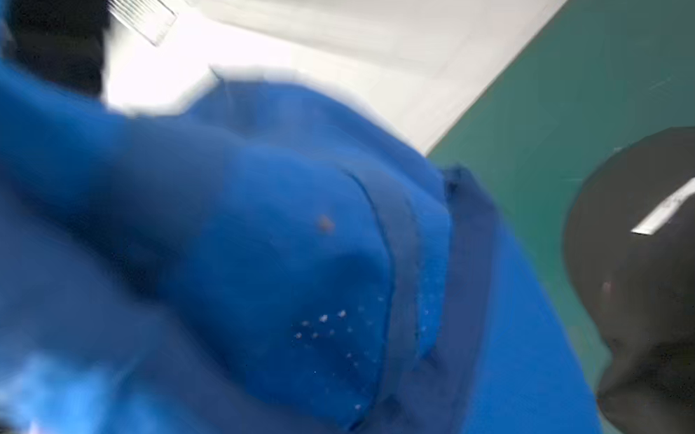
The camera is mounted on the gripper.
more distant of point column 441, row 113 / point column 693, row 231 - Point column 441, row 113
d(point column 664, row 307, point column 607, row 157) - 8.7 in
point column 607, row 157-point column 664, row 307 closer to camera - Point column 664, row 307
spatial distance point column 599, row 5 to point column 562, row 227 - 12.6 in
